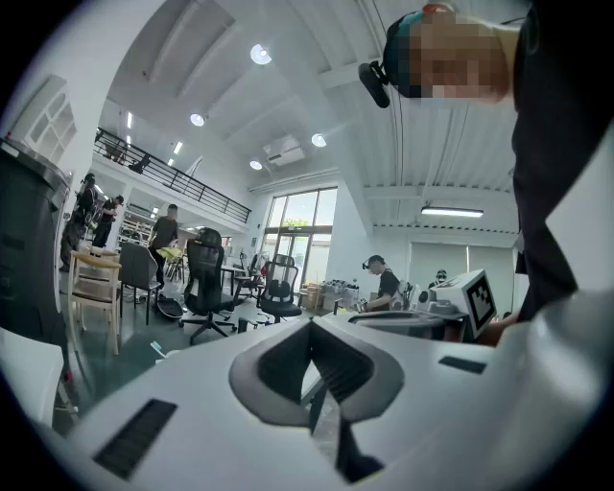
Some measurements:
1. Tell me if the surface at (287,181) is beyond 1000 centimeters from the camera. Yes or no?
No
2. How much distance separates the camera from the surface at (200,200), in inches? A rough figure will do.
It's 185 inches away.
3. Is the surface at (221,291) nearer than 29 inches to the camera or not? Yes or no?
No
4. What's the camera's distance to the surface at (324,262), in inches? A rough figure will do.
The surface at (324,262) sits about 181 inches away.
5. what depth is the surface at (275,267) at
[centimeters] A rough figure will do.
That's 208 centimeters.
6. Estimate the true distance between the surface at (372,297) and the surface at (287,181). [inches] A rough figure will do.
Best guess: 202 inches.
